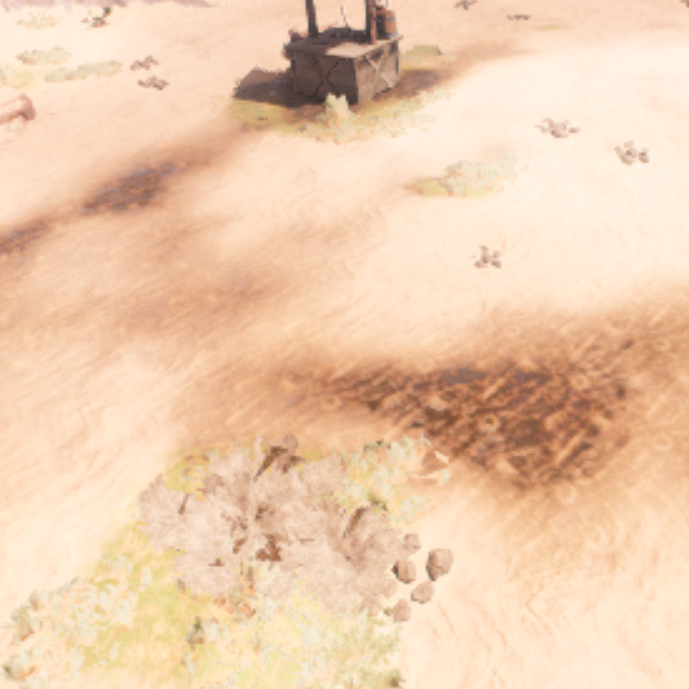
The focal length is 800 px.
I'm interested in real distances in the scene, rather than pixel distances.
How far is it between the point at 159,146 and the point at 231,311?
5.46 m

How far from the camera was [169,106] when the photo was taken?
14.5 m

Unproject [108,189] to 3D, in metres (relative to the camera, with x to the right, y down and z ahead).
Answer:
(-3.23, -2.13, 11.76)

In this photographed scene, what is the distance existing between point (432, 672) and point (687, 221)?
6598 mm

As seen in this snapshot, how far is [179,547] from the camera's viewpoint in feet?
17.7

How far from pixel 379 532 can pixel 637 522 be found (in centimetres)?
188

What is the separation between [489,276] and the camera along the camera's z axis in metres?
8.55

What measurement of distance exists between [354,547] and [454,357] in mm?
2649

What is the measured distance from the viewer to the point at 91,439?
23.3 ft

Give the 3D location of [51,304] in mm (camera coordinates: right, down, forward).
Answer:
(-3144, -399, 9151)

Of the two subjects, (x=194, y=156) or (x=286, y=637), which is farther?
(x=194, y=156)

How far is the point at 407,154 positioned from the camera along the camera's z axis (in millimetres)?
11611

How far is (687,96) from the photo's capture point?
1251 cm

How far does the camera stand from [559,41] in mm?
15809

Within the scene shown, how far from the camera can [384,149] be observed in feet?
39.3

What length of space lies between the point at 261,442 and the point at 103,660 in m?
1.94

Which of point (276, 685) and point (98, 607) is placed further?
point (98, 607)

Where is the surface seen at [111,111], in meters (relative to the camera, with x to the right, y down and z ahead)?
(-3.93, -3.97, 14.57)

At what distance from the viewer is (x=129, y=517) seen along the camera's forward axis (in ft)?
20.5

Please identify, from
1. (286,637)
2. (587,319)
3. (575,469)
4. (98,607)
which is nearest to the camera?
(286,637)

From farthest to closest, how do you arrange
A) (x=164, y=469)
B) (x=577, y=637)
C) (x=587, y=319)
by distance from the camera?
(x=587, y=319) > (x=164, y=469) > (x=577, y=637)

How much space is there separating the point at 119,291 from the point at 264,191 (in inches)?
110

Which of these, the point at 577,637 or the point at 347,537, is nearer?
the point at 577,637
